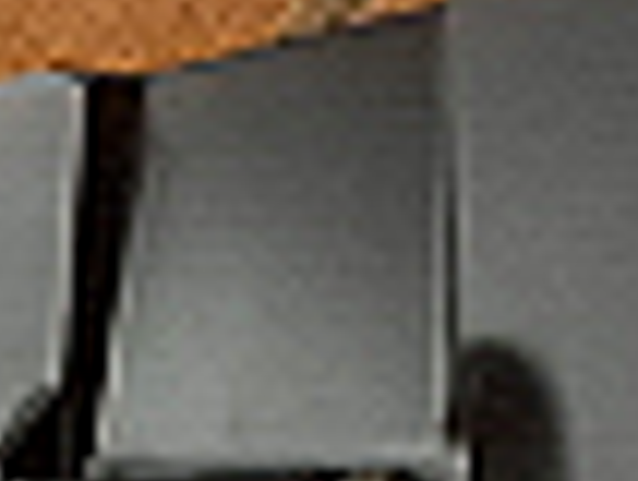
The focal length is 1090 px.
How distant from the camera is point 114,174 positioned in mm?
571

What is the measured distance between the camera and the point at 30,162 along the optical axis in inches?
22.17

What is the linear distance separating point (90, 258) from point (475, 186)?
195 mm

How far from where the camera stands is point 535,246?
449mm

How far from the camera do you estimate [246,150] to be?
566 millimetres

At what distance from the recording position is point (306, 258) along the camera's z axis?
1.713 ft

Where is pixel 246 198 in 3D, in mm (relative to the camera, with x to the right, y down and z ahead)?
(-37, -20, 552)

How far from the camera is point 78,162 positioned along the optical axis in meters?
0.55

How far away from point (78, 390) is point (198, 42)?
420 mm

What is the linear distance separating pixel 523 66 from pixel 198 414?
209 millimetres

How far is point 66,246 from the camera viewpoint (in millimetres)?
534

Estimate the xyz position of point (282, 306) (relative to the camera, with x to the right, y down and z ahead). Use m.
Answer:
(-0.018, 0.032, 0.515)

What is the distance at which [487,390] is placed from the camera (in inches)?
16.88

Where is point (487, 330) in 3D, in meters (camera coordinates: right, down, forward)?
(0.065, 0.037, 0.440)

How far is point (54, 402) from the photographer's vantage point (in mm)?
504
